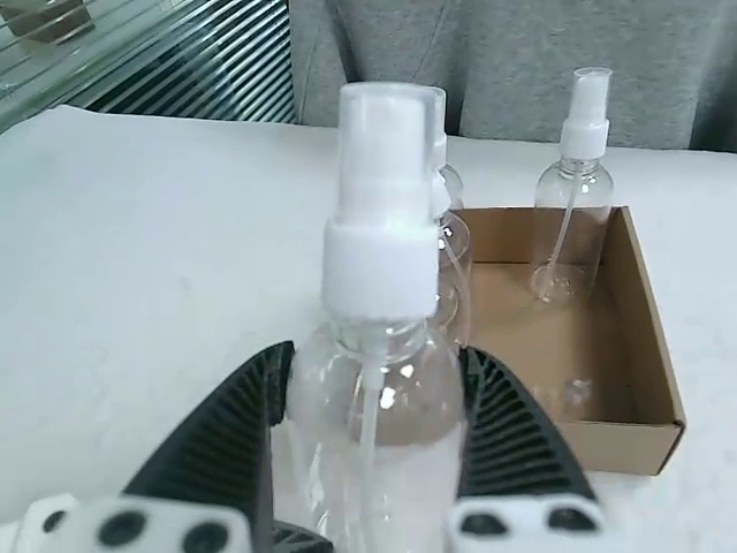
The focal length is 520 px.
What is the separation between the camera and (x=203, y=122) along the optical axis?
2.121 feet

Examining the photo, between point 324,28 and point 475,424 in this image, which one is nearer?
point 475,424

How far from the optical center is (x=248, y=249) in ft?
1.49

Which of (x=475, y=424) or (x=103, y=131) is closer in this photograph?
(x=475, y=424)

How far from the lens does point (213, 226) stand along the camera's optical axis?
19.15 inches

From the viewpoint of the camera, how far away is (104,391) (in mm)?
368

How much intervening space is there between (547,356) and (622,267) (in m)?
0.07

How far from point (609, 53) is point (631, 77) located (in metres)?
0.03

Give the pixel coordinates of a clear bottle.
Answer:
(373,461)

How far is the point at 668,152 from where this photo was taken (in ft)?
1.44

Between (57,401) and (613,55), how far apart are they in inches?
18.86

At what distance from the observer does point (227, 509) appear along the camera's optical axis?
0.08 metres

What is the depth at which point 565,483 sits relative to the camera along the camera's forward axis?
0.08 m

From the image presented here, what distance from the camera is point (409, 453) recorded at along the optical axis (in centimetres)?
12.2

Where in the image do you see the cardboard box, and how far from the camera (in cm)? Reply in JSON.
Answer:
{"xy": [610, 447], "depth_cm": 24.5}

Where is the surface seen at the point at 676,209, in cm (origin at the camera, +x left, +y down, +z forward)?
(-22.3, -5.1, 39.2)

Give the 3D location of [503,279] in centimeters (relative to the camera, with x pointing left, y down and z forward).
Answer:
(-8.9, 0.2, 37.2)

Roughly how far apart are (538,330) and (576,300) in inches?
1.34
